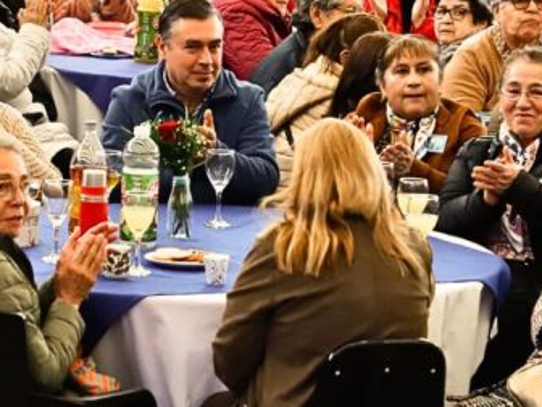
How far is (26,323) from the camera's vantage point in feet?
13.4

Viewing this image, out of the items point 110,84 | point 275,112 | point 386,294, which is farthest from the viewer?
point 110,84

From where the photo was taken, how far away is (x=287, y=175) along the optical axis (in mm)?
6366

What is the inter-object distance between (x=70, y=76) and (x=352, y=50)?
2111mm

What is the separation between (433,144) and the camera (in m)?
5.94

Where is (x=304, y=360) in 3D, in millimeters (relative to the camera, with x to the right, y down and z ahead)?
(71, 337, 4215)

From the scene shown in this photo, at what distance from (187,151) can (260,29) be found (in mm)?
3102

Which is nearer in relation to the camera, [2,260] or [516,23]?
[2,260]

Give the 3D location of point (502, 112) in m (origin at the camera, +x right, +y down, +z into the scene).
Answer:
(0.67, -0.26, 5.70)

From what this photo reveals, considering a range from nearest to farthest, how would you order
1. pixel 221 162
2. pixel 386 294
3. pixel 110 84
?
pixel 386 294
pixel 221 162
pixel 110 84

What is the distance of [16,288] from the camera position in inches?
167

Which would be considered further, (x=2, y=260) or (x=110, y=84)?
(x=110, y=84)

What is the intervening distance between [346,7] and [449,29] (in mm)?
449

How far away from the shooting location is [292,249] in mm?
4163

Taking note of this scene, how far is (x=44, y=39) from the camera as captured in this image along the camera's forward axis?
723cm

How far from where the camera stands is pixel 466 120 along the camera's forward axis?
19.8ft

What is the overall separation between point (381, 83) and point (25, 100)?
1707mm

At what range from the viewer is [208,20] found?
232 inches

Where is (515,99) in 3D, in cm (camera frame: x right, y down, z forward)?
(69, -29, 556)

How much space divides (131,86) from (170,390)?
1578 mm

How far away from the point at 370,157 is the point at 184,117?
1660mm

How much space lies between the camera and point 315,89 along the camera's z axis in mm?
6550

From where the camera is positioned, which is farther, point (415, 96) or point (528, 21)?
point (528, 21)
